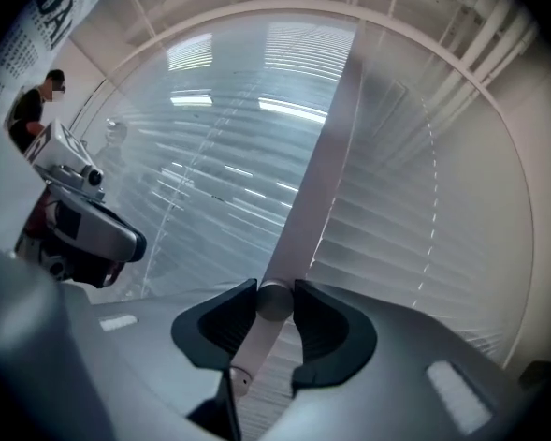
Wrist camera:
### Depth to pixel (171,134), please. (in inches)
7.6

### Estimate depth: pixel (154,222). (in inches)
6.7

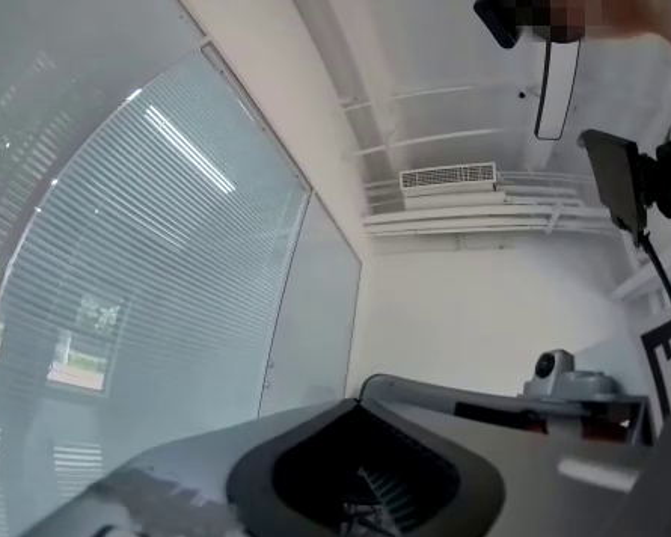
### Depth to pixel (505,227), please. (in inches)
76.8

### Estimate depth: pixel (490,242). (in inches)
85.7

